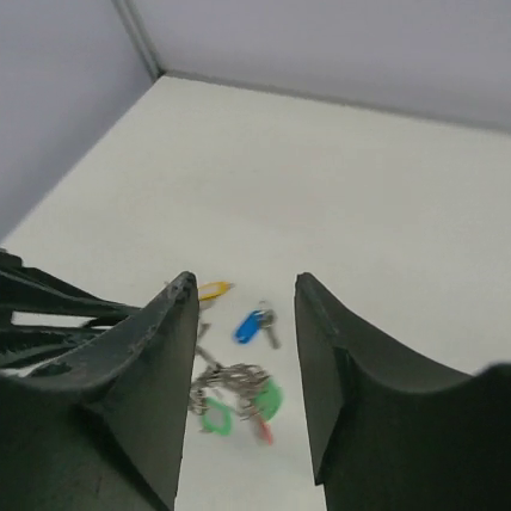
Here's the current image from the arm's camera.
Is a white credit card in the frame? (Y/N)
N.
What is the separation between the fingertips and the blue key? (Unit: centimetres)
About 43.0 cm.
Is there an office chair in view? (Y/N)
N.
